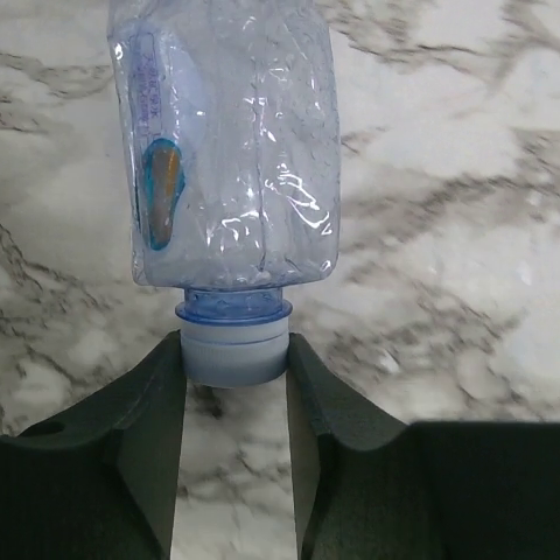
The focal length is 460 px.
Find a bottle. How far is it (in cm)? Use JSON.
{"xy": [226, 93], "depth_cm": 10.7}
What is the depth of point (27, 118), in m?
0.166
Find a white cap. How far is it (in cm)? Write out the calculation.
Pixel: (226, 356)
Endpoints: (182, 354), (286, 351)
Apparent size = √((286 - 182)² + (354 - 351)²) = 104 px
Actual size ≈ 2.9 cm
Depth = focal length · actual size / apparent size = 460 · 2.9 / 104 = 12.8 cm
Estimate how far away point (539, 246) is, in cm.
17.8
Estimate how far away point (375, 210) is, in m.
0.174
